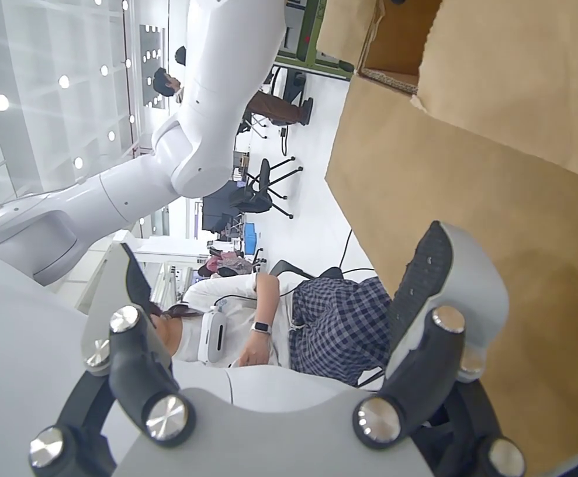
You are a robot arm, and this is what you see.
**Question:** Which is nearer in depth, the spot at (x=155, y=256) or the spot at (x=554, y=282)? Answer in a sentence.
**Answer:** Between the spot at (x=554, y=282) and the spot at (x=155, y=256), the nearer to the camera turns out to be the spot at (x=554, y=282).

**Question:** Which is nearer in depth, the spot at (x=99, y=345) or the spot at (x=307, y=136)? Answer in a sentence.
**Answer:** Between the spot at (x=307, y=136) and the spot at (x=99, y=345), the nearer to the camera turns out to be the spot at (x=99, y=345).

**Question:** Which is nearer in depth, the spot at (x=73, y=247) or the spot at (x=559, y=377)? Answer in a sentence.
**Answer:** Between the spot at (x=559, y=377) and the spot at (x=73, y=247), the nearer to the camera turns out to be the spot at (x=559, y=377).

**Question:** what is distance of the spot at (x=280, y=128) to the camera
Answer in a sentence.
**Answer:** From the viewpoint of this photo, the spot at (x=280, y=128) is 3631 mm away.

